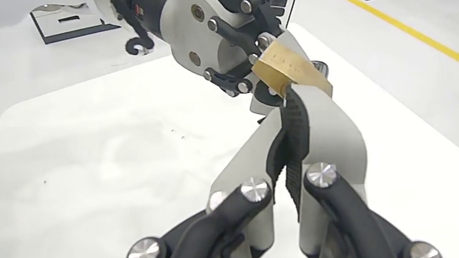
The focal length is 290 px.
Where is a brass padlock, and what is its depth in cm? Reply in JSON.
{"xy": [292, 66], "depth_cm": 18.2}
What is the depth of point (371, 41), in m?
2.01
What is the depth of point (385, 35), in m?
2.07
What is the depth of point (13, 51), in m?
1.95
